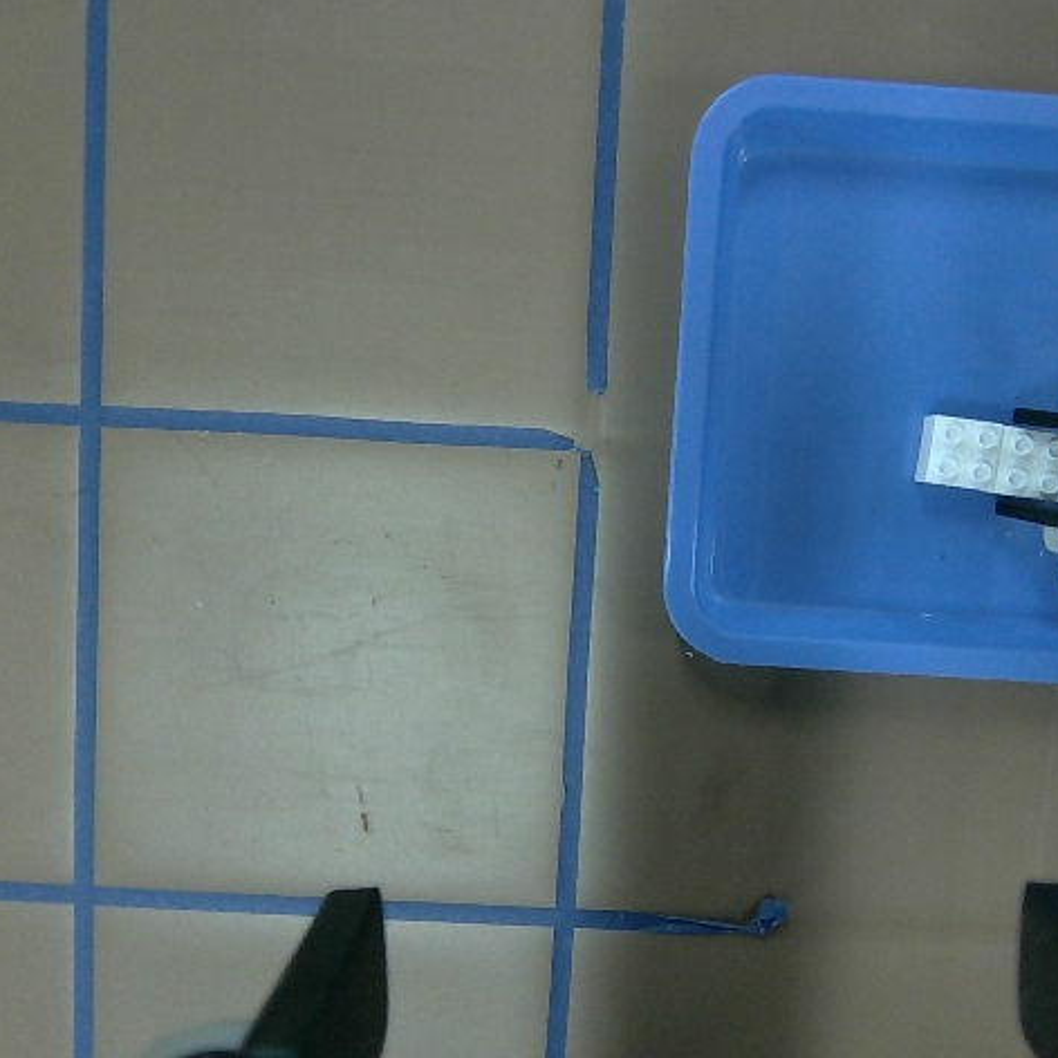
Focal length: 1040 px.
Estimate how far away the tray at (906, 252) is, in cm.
46.8
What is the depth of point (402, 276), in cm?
49.1
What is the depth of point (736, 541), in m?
0.50
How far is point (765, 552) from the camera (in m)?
0.51
